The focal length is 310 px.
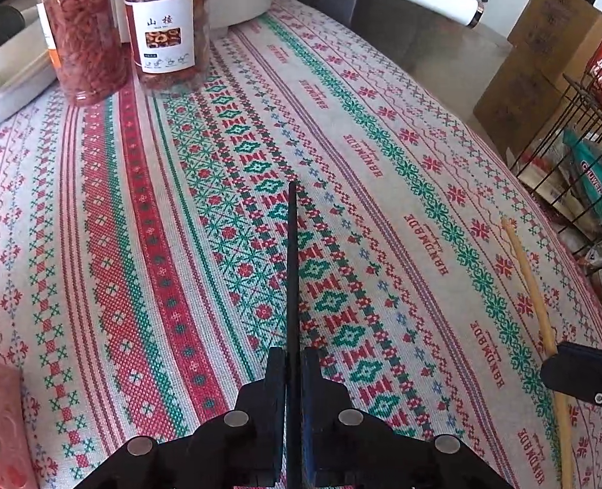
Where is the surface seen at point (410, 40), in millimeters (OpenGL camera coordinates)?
(302, 575, -695)

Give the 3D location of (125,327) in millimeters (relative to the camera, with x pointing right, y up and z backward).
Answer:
(-79, -36, -121)

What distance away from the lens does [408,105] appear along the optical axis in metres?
0.24

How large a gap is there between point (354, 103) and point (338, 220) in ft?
0.39

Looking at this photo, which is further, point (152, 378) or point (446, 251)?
point (446, 251)

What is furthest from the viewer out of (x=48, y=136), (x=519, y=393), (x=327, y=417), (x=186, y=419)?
(x=48, y=136)

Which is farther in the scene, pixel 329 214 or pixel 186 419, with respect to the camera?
pixel 329 214

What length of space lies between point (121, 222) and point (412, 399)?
17.2 centimetres

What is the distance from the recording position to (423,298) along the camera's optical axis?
151 millimetres

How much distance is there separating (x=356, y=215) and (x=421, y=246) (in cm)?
4.1

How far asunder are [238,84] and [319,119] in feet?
0.24

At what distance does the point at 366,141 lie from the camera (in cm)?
20.5

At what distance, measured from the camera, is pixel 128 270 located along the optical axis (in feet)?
0.44

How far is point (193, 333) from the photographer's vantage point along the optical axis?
4.96 inches

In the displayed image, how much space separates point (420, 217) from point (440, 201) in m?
0.02

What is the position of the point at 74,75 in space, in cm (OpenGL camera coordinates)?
(-16.8, 13.4, -16.4)

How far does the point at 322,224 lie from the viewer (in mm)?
164

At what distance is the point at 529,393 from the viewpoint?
128mm

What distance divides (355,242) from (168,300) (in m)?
0.10

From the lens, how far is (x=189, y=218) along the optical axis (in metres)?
0.15

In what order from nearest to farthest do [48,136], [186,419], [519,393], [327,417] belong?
1. [327,417]
2. [186,419]
3. [519,393]
4. [48,136]

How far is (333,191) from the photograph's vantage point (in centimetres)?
17.7
